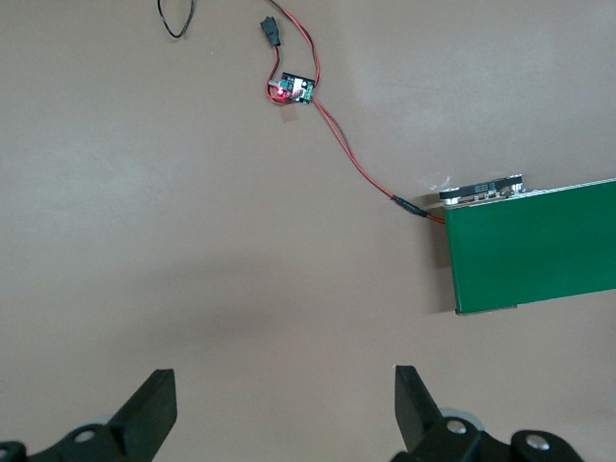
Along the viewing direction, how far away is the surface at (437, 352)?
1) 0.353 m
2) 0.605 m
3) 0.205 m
2) 0.605 m
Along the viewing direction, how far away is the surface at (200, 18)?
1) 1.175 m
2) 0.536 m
2) 0.536 m
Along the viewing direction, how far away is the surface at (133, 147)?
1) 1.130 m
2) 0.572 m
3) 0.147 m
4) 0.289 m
2) 0.572 m
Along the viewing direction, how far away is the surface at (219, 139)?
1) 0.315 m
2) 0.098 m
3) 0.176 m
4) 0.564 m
4) 0.564 m
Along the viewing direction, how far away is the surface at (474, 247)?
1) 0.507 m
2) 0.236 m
1) 0.507 m
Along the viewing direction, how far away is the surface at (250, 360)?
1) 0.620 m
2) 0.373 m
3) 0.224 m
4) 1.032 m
1) 0.620 m
